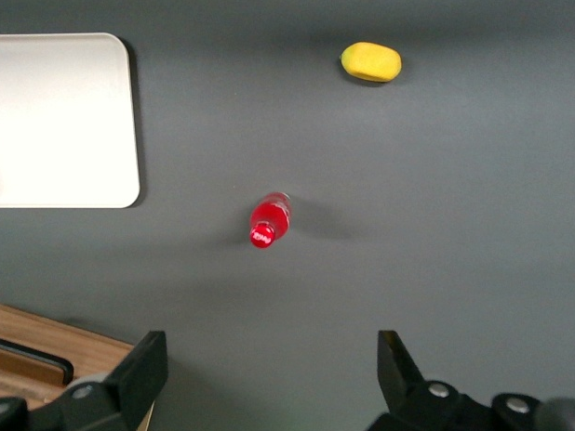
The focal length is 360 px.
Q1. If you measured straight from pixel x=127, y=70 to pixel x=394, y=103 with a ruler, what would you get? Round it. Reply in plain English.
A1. The Euclidean distance from pixel x=127, y=70 to pixel x=394, y=103 measures 0.41 metres.

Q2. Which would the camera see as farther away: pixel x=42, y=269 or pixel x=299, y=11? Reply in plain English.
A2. Ranking pixel x=42, y=269 and pixel x=299, y=11 by depth, the farther comes out as pixel x=42, y=269.

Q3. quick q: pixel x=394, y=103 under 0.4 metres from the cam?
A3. No.

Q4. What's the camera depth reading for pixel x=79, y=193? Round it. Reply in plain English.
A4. Looking through the camera, pixel x=79, y=193 is about 0.59 metres away.

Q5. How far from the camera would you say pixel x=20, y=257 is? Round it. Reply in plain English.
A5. From the viewpoint of this photo, pixel x=20, y=257 is 0.61 metres away.

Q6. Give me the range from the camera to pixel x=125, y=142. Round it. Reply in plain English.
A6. The depth of pixel x=125, y=142 is 0.57 metres.

